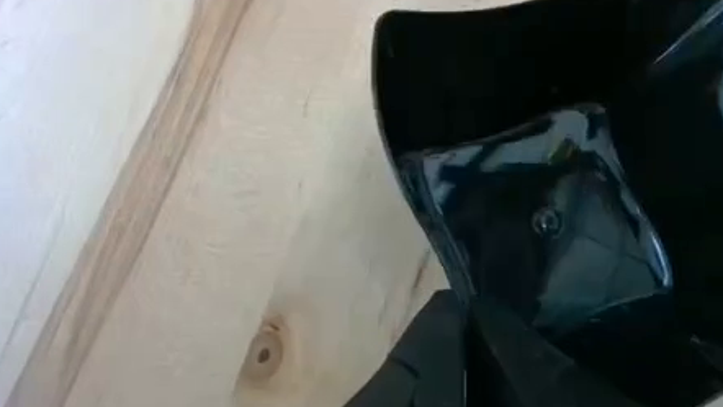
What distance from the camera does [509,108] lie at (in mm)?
129

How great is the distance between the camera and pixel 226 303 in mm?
124

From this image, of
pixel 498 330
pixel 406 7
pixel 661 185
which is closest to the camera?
pixel 498 330

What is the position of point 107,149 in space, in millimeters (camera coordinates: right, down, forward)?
(-59, -13, 132)

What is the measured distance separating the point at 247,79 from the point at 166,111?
0.021 meters

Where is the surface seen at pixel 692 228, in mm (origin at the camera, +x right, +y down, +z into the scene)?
(77, 6, 115)

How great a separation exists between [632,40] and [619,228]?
1.77 inches

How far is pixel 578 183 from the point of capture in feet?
0.411

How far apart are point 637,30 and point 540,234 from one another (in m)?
0.053

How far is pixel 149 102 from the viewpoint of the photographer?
13.5cm

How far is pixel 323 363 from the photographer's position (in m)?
0.121

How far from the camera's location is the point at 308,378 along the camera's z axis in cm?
12.1

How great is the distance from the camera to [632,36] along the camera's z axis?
4.73 inches

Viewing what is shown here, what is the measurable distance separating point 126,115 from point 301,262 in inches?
2.17

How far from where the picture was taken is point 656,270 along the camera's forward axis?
0.392 ft

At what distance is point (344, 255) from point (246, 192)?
28 mm

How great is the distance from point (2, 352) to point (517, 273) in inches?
4.51

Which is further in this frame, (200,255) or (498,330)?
(200,255)

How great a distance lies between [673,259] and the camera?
11.9cm

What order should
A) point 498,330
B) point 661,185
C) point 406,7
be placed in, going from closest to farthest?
point 498,330
point 661,185
point 406,7

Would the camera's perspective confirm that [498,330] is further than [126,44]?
No

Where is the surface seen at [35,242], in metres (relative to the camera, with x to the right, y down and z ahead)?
(-0.073, 0.009, 0.127)

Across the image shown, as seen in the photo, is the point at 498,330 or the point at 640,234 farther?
the point at 640,234
